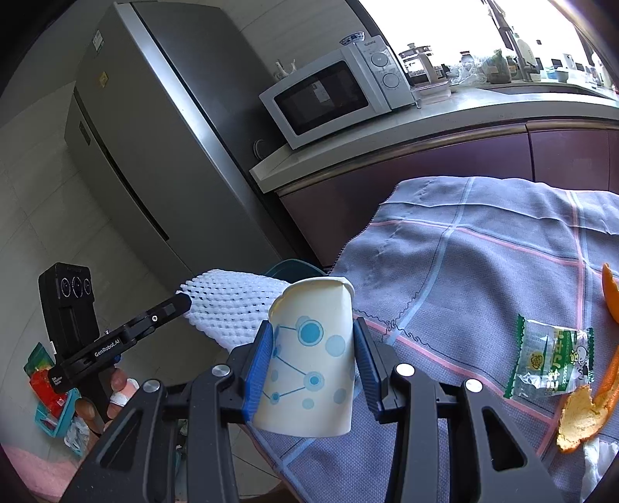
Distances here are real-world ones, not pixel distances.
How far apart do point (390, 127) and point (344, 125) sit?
24.4cm

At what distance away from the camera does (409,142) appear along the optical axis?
17.83 inches

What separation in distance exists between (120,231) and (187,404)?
4.697 feet

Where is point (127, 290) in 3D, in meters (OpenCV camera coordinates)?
(-1.060, 0.128, 1.065)

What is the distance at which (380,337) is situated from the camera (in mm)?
194

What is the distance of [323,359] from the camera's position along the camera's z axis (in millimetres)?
102

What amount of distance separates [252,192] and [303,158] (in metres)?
0.182

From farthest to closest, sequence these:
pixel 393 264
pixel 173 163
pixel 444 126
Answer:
pixel 173 163
pixel 444 126
pixel 393 264

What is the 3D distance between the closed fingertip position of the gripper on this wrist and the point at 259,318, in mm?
66

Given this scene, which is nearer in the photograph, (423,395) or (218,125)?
(423,395)

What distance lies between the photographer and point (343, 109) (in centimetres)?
60.3

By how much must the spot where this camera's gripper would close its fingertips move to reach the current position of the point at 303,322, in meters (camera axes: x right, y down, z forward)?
(-0.005, -0.011, -0.020)

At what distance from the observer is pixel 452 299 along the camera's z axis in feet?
0.619

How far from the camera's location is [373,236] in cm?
30.9

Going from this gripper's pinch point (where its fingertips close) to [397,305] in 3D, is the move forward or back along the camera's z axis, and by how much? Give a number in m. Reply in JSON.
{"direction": "forward", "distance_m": 0.084}

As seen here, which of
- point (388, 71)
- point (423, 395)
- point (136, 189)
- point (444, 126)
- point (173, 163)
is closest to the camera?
point (423, 395)

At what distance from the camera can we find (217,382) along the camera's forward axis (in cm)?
7.1

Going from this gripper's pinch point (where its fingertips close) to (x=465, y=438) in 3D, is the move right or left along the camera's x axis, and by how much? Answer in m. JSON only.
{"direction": "right", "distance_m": 0.045}

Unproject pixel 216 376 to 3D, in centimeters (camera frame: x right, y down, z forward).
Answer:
(-3.4, 3.9, 7.4)

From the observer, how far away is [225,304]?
19.1 cm

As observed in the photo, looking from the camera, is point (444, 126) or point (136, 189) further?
point (136, 189)

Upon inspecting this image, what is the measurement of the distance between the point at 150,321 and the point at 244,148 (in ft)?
2.092

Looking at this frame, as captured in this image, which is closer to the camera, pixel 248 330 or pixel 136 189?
pixel 248 330

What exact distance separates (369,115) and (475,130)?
0.326m

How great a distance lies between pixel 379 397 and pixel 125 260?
149.6cm

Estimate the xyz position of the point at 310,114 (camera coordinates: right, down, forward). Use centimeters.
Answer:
(-0.3, -49.7, 65.2)

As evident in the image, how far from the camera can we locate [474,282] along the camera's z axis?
0.606 ft
